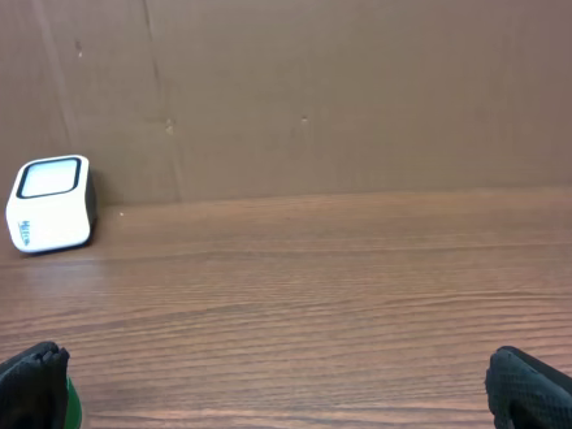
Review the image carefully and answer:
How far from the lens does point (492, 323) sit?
0.367m

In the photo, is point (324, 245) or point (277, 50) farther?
point (277, 50)

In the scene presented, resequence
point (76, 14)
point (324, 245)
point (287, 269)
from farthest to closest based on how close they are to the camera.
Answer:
point (76, 14)
point (324, 245)
point (287, 269)

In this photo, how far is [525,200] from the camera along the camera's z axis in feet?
1.916

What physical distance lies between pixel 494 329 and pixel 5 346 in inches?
16.99

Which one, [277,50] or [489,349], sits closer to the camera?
[489,349]

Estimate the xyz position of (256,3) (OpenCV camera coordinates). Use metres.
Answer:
(-0.037, -0.267, 0.528)

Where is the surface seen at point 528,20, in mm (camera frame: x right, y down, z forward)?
(309, -248, 530)

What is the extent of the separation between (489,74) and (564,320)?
34.3 centimetres

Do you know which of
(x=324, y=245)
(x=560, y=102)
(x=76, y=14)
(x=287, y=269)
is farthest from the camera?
(x=560, y=102)

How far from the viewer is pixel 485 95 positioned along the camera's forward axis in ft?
1.881

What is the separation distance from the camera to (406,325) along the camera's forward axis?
0.372 m

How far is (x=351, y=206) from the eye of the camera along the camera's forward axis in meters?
0.599

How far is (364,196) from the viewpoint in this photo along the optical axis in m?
0.624

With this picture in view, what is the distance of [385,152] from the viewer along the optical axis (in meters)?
0.613

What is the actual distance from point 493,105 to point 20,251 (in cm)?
65.9

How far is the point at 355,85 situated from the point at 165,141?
280mm

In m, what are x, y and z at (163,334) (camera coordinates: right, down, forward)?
(-0.111, 0.108, 0.380)

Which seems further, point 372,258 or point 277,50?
point 277,50

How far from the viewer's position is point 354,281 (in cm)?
43.5

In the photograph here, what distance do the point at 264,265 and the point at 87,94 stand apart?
0.354m

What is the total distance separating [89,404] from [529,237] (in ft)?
1.586

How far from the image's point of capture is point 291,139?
0.606m
